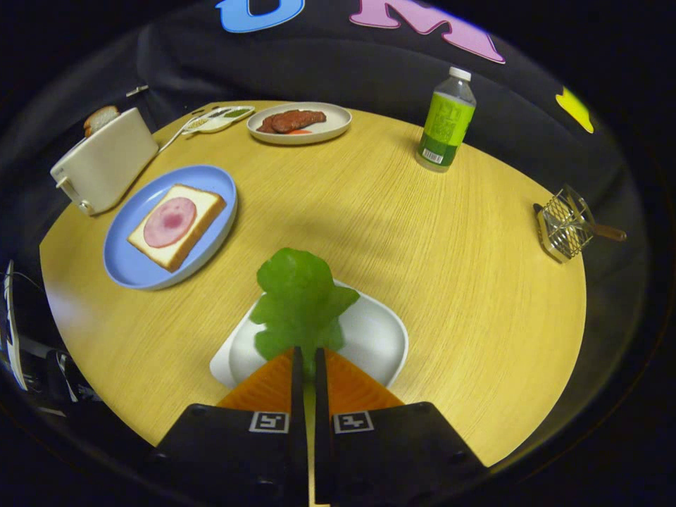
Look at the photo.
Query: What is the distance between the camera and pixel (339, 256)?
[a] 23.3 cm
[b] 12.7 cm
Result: a
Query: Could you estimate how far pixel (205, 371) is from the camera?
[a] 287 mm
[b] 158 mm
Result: b
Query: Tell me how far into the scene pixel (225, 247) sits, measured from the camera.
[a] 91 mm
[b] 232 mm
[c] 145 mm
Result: b
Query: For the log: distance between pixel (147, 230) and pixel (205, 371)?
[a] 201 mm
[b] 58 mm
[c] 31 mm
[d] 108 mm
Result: a
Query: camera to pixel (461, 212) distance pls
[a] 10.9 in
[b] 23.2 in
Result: a
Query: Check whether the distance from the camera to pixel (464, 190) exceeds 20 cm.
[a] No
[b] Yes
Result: b
